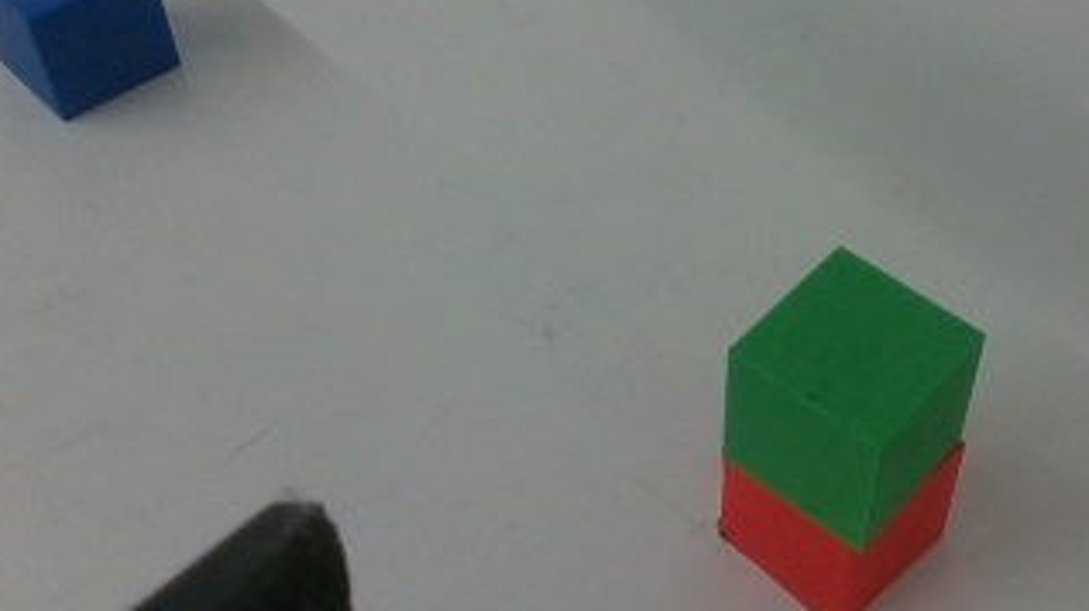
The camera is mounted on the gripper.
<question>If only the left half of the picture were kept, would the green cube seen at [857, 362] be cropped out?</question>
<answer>yes</answer>
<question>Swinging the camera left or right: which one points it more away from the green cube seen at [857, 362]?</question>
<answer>left</answer>
